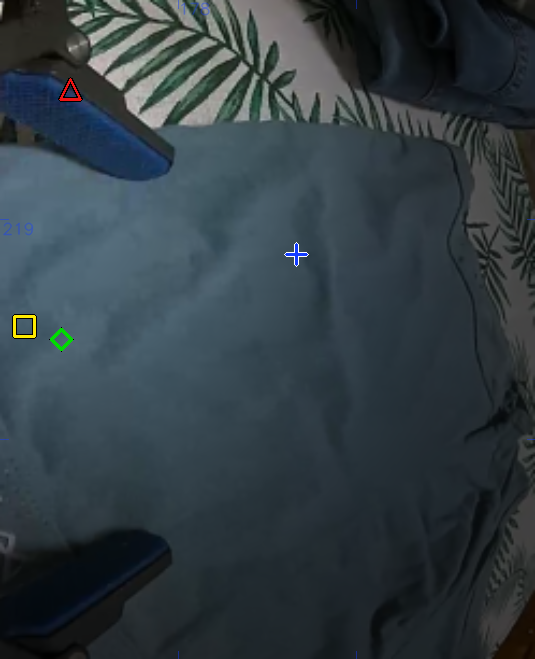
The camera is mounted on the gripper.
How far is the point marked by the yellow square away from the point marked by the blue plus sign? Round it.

Estimated: 9 centimeters.

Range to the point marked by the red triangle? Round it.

About 7 centimeters.

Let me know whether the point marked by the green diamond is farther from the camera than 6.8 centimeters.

yes

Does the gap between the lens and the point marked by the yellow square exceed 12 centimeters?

no

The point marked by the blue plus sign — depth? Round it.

Somewhere near 14 centimeters.

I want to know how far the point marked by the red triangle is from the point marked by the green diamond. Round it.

Looks like 6 centimeters.

